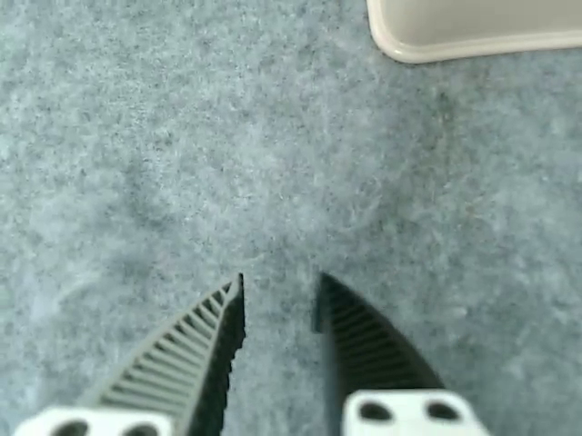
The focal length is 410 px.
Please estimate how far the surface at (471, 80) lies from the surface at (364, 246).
3.2 inches
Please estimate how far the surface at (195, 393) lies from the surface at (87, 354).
3.8 inches
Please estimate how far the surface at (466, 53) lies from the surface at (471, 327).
4.2 inches
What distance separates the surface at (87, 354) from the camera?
6.1 inches
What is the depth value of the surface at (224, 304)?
4.3 inches
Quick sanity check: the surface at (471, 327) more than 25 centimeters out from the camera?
no
